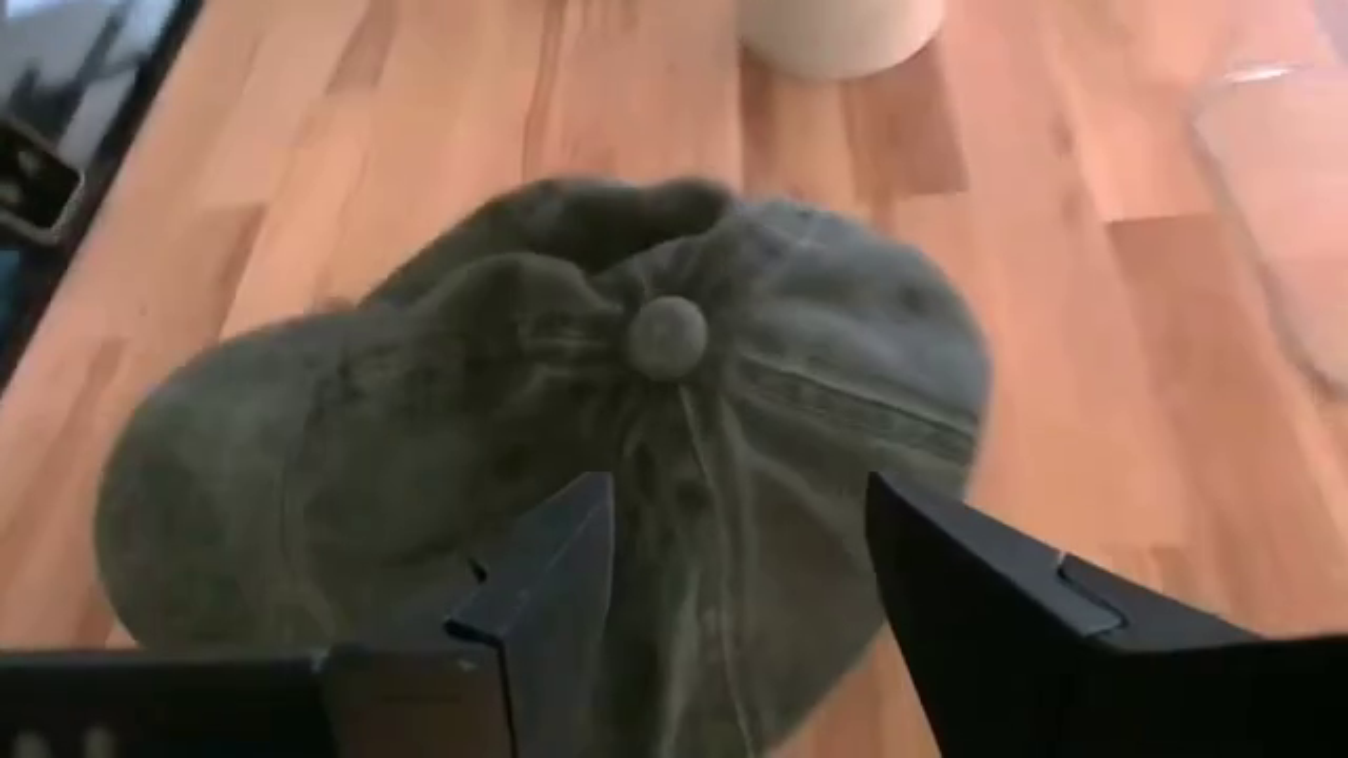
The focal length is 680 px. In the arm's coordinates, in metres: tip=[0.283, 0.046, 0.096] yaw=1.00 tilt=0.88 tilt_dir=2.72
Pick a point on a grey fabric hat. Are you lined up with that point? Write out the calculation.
Grey fabric hat: at (727, 386)
Going straight down, the gripper lands at: (775, 585)
Offset right in the picture: about -0.008 m
Offset up in the picture: about 0.046 m
Picture right, in the arm's axes = (cos(yaw), sin(yaw)) = (cos(1.00), sin(1.00)) = (0.540, 0.841)
Picture up, in the arm's axes = (-sin(yaw), cos(yaw)) = (-0.841, 0.540)
Move = offset right * picture right + offset up * picture up = -0.008 * (0.540, 0.841) + 0.046 * (-0.841, 0.540) = (-0.043, 0.018) m
New position = tip + move = (0.283, 0.046) + (-0.043, 0.018) = (0.240, 0.064) m
Length of the move = sqrt((-0.043)^2 + 0.018^2) = 0.047 m
Lined up (within 0.02 m)? 0.047 >= 0.02, so no
